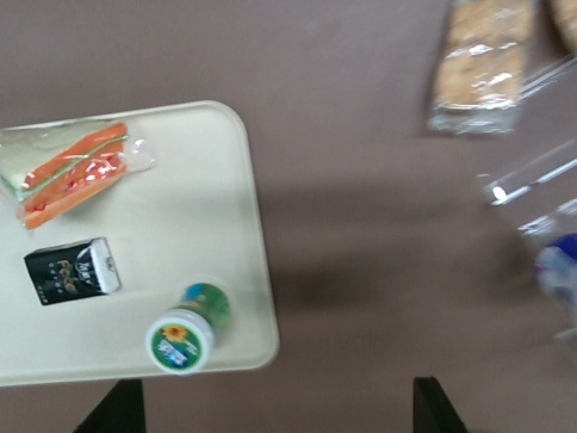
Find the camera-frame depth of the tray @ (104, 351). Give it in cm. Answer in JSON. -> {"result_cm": 49.5}
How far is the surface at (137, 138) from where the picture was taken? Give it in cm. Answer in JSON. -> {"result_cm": 43.2}
